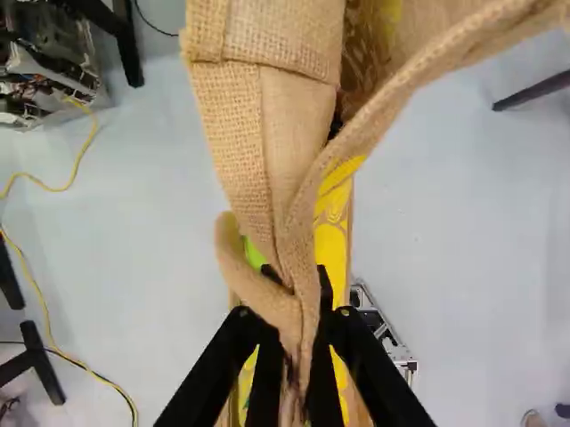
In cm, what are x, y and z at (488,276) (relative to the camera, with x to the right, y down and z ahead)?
(97.3, 26.7, 103.1)

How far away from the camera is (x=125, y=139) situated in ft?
3.48

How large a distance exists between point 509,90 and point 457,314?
42.28 inches

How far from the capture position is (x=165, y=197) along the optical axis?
3.590 feet

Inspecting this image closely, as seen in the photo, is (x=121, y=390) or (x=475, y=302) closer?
(x=475, y=302)

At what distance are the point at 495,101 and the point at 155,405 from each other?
2.39m

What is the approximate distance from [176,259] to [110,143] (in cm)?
67.6

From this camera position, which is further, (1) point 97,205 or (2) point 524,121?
(1) point 97,205

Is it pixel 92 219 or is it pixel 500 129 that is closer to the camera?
pixel 500 129

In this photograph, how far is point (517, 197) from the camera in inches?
37.90

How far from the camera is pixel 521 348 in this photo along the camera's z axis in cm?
107.5

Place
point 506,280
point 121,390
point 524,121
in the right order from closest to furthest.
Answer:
1. point 524,121
2. point 506,280
3. point 121,390

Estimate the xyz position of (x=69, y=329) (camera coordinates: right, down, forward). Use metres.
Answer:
(-1.321, 0.640, 1.229)

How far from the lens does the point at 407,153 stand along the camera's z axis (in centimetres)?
97.1

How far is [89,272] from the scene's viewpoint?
3.865 ft

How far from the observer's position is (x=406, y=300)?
107.9 cm

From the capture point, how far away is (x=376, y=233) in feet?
3.41

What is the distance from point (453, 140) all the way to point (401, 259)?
0.59 metres

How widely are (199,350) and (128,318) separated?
44.5 cm

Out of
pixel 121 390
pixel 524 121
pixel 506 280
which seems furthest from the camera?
pixel 121 390

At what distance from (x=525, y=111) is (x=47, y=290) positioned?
2.64 metres

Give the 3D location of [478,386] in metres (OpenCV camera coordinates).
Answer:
(1.025, 0.902, 1.121)

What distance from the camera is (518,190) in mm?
957
